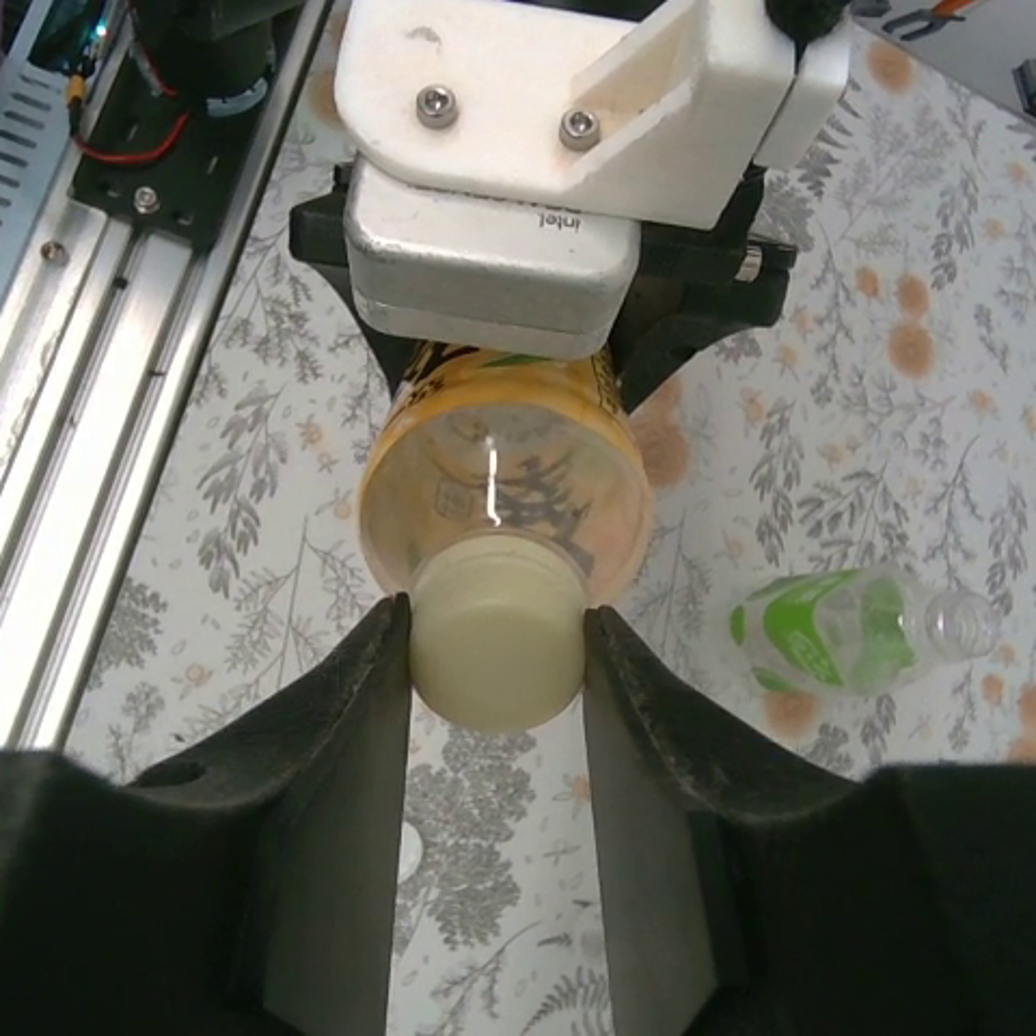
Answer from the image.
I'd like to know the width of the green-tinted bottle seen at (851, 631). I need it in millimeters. 60
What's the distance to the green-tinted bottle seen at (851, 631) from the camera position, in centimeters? 39.7
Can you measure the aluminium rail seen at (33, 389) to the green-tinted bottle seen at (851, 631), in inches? 15.9
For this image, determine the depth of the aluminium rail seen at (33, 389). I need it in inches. 15.8
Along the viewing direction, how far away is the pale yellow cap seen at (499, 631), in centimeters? 13.8
